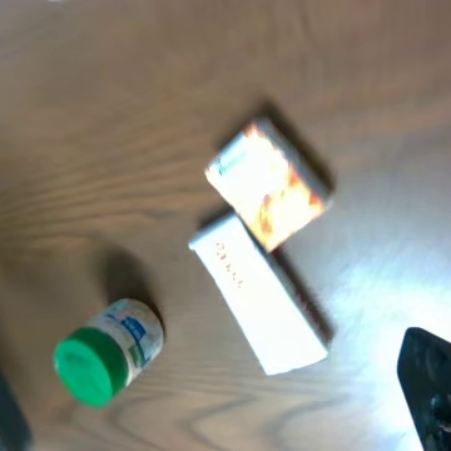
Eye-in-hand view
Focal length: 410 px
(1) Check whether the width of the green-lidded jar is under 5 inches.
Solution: Yes.
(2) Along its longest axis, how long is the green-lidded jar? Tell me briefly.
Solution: Approximately 3.9 inches.
